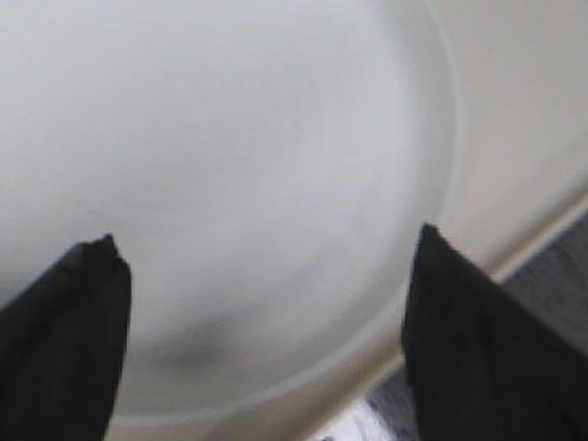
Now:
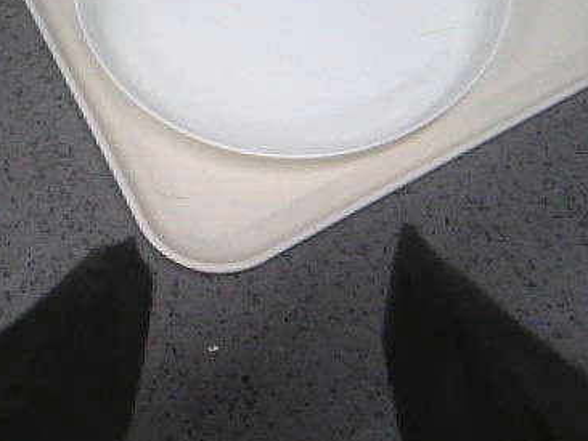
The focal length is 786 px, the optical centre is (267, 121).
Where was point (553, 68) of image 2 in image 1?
[516, 202]
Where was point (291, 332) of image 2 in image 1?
out of view
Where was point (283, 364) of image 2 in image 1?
out of view
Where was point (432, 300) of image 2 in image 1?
on the gripper
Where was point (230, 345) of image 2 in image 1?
out of view
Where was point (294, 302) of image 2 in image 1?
out of view
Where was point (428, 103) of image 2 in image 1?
[371, 285]
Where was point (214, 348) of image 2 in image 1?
out of view
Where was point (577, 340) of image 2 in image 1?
out of view
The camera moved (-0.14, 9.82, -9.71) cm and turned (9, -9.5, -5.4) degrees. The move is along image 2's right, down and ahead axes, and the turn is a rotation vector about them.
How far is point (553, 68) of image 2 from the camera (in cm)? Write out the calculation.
Match in image 1: (516, 202)
Lens distortion: small
With the camera's turn undone = (516, 202) rotated by (-9, 9.5, 5.4) degrees = (664, 373)
Shift in y = 373 - 68 = 305 px
Pixels from centre = 373 - 121 = 252 px
Depth = (focal length * move down - pixels from centre * move ahead) / shift = (786 * 9.82 - 252 * (-9.71)) / 305 = (7718.52 - (-2446.92)) / 305 = 10165.44 / 305 = 33.3 cm
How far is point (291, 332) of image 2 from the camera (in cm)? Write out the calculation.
Match in image 1: out of view, so can't triangulate
Depth ≈ 28.4 cm
